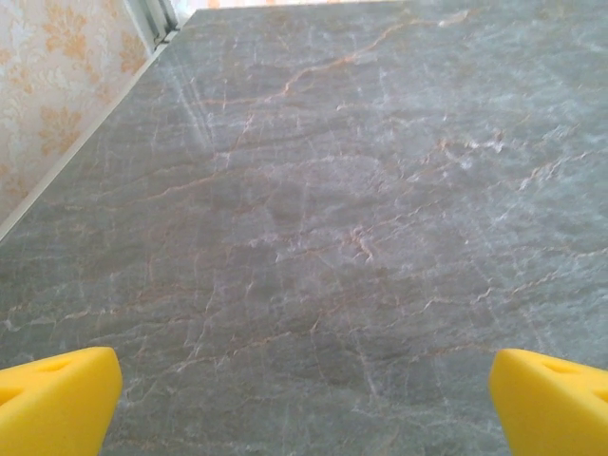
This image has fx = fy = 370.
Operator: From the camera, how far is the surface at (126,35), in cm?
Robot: 42.6cm
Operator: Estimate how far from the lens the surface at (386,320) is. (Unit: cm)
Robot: 17.1cm
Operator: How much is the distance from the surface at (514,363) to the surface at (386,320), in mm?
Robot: 88mm
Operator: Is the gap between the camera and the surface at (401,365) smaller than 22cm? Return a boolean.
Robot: true
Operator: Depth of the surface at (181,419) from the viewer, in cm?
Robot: 15.7cm
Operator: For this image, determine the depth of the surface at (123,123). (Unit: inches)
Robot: 11.9in
